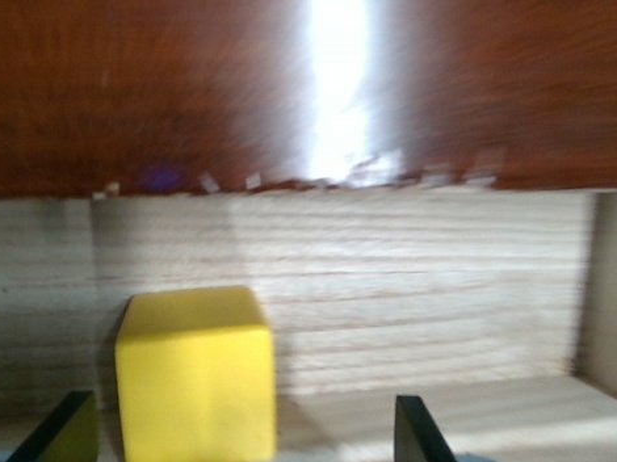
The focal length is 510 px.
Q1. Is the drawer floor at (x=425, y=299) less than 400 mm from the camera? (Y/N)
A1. Y

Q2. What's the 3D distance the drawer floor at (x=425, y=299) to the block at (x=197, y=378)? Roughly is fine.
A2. around 112 mm

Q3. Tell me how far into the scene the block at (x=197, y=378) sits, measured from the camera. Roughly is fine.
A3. around 165 mm

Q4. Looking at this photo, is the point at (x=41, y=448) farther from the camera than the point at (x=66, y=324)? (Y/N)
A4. N

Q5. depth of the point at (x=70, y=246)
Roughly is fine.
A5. around 191 mm

